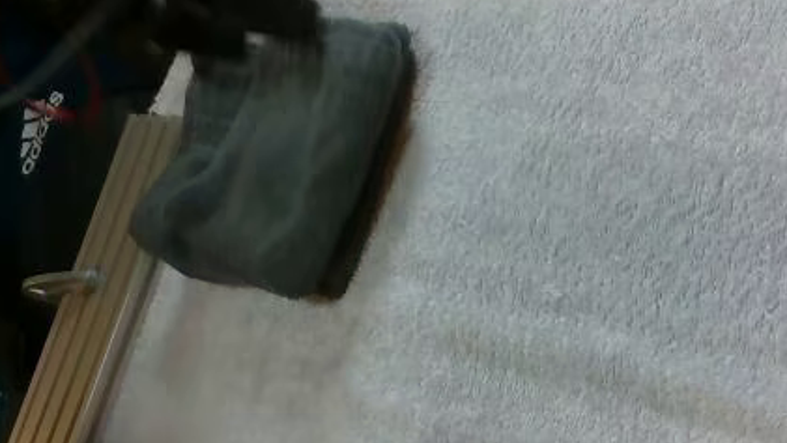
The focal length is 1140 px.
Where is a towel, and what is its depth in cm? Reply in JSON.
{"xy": [288, 126], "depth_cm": 63.6}
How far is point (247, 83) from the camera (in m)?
0.675
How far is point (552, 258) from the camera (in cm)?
53.7
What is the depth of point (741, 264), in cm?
47.2
